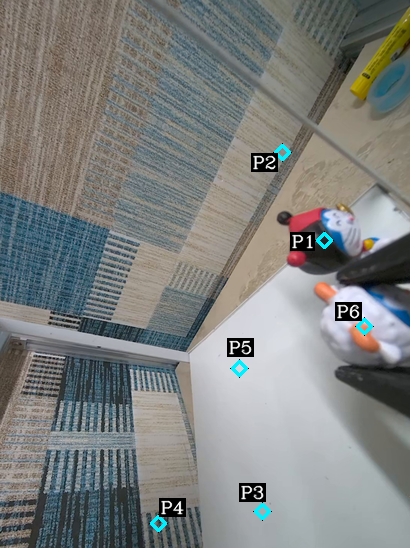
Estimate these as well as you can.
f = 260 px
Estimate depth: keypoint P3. 12.1 cm
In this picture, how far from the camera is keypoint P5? 18.1 cm
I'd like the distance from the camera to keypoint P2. 56.4 cm
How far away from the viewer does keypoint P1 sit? 10.7 cm
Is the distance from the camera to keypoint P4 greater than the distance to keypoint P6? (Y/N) Y
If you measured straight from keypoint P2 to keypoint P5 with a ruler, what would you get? 50.7 cm
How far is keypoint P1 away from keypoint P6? 4.3 cm
